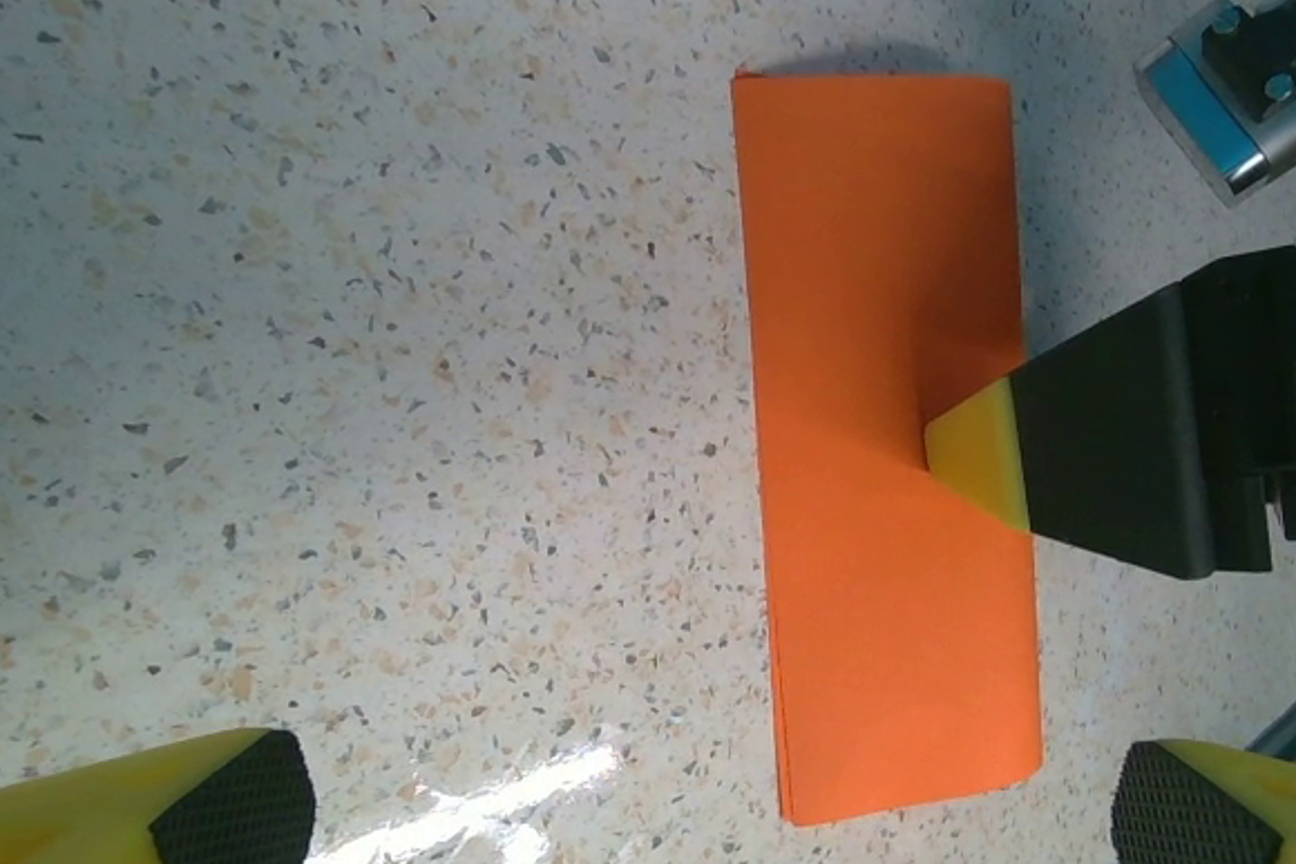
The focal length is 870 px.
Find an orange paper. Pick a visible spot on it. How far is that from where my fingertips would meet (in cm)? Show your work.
Where the fingertips would meet: pixel (711, 775), depth ≈ 9.3 cm
Orange paper: pixel (874, 179), depth ≈ 22.4 cm
Forward = object depth - fingertip depth = 22.4 - 9.3 = 13.1 cm
Right of the fingertips ≈ 4.4 cm
Down from the fingertips ≈ -10.6 cm
Distance = sqrt(forward^2 + right^2 + down^2) = sqrt(13.1^2 + 4.4^2 + (-10.6)^2) = 17.4 cm
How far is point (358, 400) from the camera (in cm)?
15.6
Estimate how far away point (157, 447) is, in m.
0.136
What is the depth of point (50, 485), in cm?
12.7
